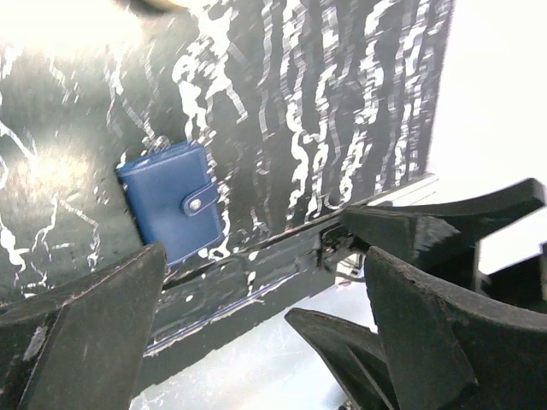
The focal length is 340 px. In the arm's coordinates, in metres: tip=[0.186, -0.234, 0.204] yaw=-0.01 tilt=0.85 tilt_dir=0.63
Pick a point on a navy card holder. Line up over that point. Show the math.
Navy card holder: at (172, 194)
Where the gripper would land: (113, 163)
Gap right in the image ≈ 0.040 m
Gap up in the image ≈ -0.032 m
Image right, in the arm's axes = (cos(yaw), sin(yaw)) = (cos(-0.01), sin(-0.01)) = (1.000, -0.010)
Image up, in the arm's axes = (-sin(yaw), cos(yaw)) = (0.010, 1.000)
Move = gap right × image right + gap up × image up = 0.040 × (1.000, -0.010) + (-0.032) × (0.010, 1.000) = (0.040, -0.032) m
Target = tip + move = (0.186, -0.234) + (0.040, -0.032) = (0.226, -0.266) m
Length of the move = √(0.040² + (-0.032)²) = 0.051 m
Lined up already (within 0.02 m)? 0.051 ≥ 0.02, so no
